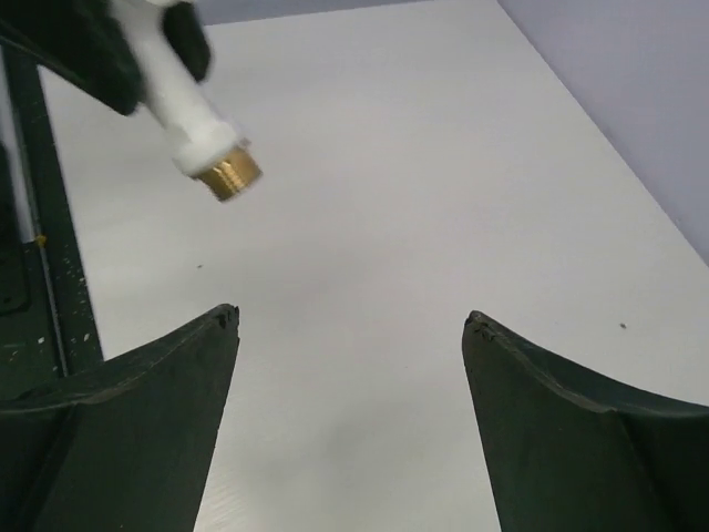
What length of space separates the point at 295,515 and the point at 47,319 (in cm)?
28.0

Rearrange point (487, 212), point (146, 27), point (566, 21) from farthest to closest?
point (566, 21)
point (487, 212)
point (146, 27)

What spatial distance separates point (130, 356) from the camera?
9.7cm

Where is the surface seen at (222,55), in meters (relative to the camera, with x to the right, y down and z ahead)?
(-0.176, -0.274, 0.563)

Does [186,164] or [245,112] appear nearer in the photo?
[186,164]

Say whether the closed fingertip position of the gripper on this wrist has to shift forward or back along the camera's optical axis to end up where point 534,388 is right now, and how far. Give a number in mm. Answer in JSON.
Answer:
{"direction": "back", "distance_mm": 59}

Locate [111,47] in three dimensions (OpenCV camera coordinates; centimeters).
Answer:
(-6.8, -6.1, 12.0)

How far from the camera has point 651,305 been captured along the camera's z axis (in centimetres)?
51.0

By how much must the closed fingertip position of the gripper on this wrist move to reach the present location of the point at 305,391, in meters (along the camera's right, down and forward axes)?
(-0.044, 0.099, 0.251)

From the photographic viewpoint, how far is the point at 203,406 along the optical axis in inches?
4.66

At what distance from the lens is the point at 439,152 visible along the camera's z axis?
55.6 centimetres

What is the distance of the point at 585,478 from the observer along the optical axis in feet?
0.232

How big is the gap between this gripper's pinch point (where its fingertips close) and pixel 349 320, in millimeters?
290

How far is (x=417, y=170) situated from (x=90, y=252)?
37.1 centimetres

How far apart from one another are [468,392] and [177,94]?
14.93 inches

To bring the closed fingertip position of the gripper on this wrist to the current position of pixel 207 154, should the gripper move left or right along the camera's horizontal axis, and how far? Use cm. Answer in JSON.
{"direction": "left", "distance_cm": 4.6}

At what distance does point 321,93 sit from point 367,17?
183 millimetres

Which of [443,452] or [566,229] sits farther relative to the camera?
[566,229]

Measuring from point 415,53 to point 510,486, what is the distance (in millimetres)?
643

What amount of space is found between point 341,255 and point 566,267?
27.0 cm

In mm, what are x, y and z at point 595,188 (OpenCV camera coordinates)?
(320, -102, 576)

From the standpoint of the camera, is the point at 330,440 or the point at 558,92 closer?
the point at 330,440

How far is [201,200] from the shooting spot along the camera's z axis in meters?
0.466

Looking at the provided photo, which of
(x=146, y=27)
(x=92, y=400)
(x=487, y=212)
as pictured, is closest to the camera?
(x=92, y=400)

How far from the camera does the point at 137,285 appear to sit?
0.417 m

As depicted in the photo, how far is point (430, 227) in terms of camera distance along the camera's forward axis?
50.3cm

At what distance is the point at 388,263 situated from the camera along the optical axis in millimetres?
473
